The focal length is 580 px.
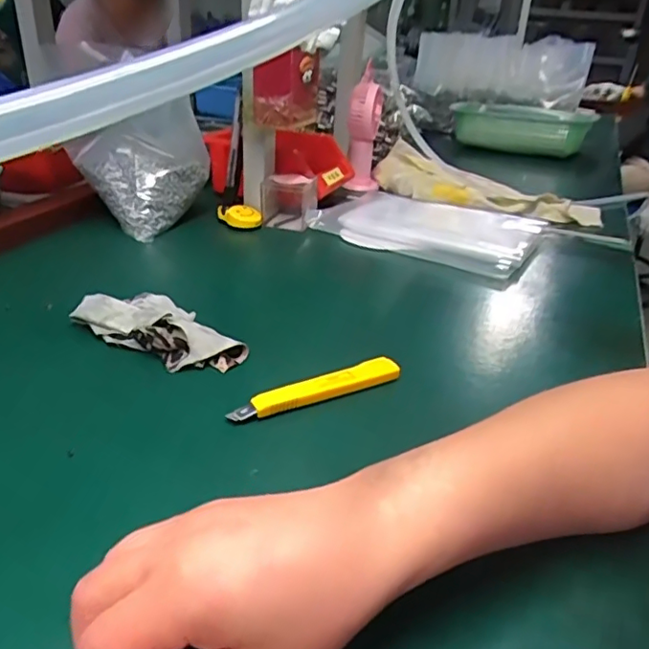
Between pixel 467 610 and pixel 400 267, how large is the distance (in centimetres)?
40.3

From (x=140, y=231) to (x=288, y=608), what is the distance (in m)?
0.537

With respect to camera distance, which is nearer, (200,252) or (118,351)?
(118,351)

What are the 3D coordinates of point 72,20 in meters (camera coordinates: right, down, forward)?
(-0.722, -0.870, 1.648)

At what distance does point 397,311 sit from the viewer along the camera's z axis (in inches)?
20.96

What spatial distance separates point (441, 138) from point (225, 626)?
141.7 centimetres

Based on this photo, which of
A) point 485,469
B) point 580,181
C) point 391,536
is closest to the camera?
point 391,536

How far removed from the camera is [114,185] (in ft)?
2.209

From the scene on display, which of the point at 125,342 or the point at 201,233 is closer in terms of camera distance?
the point at 125,342

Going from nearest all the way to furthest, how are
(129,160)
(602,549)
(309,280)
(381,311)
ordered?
(602,549) → (381,311) → (309,280) → (129,160)

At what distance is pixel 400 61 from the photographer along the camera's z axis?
1879 mm

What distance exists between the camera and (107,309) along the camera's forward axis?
477mm

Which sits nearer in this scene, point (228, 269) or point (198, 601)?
point (198, 601)

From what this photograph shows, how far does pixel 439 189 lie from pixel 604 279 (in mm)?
244

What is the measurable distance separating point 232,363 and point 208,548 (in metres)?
0.236

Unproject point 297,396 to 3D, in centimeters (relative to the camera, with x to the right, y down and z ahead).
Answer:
(-1.9, 4.9, 39.1)

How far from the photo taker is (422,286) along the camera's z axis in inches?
22.78

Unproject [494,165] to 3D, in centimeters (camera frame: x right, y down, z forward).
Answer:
(34.2, -32.1, 116.1)

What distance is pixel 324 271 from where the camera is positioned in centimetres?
62.1

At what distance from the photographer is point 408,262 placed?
2.081 ft

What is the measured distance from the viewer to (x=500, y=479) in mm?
251

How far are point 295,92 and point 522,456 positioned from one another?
0.493 meters

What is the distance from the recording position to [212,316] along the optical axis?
60.4 cm
